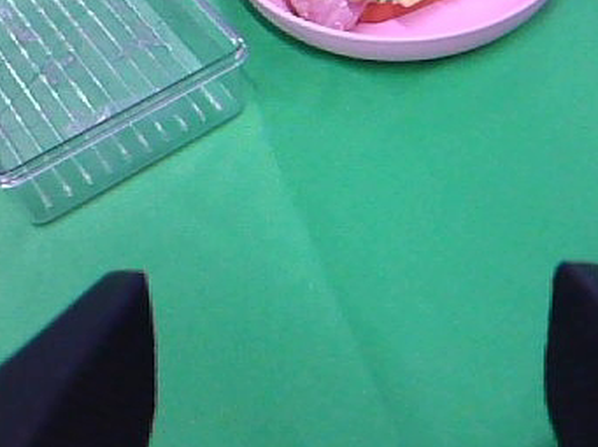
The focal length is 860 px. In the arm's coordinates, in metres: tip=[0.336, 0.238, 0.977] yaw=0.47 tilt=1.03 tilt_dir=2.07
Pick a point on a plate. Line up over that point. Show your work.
Plate: at (456, 25)
Going straight down, the gripper lands: below the image
Offset right in the image ≈ 0.060 m
Offset up in the image ≈ 0.289 m
Image right, in the arm's axes = (cos(yaw), sin(yaw)) = (cos(0.47), sin(0.47)) = (0.892, 0.453)
Image up, in the arm's axes = (-sin(yaw), cos(yaw)) = (-0.453, 0.892)
Move = offset right × image right + offset up × image up = 0.060 × (0.892, 0.453) + 0.289 × (-0.453, 0.892) = (-0.077, 0.285) m
New position = tip + move = (0.336, 0.238) + (-0.077, 0.285) = (0.259, 0.523) m
Length of the move = √((-0.077)² + 0.285²) = 0.295 m
Lined up already (within 0.02 m)? 0.295 ≥ 0.02, so no
